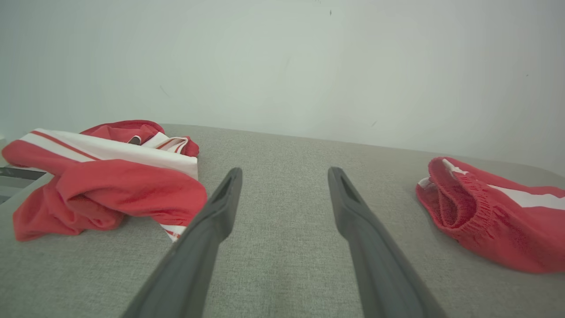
Depth-wise, which is further back, the point at [168, 215] or the point at [272, 215]? -> It would be the point at [272, 215].
what is the distance from camera to the point at [218, 120] minus the distance to the point at [48, 226]
Give it in centimetres. -> Roughly 41.4 centimeters farther from the camera.
camera to the point at [397, 273] distance pls
Give it in centimetres. -> About 5.9 centimeters from the camera.
Find the distance between the point at [48, 226] and the point at [276, 39]. Give it in centimetres. -> It's about 52.1 centimeters.
